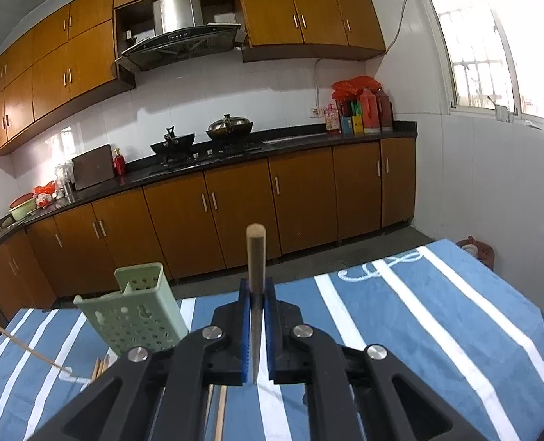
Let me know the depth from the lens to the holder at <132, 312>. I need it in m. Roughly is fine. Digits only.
0.24

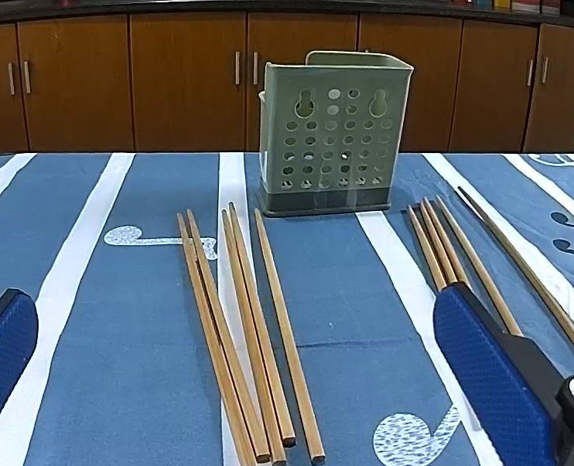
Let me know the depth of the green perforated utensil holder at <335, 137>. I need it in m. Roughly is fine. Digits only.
0.42

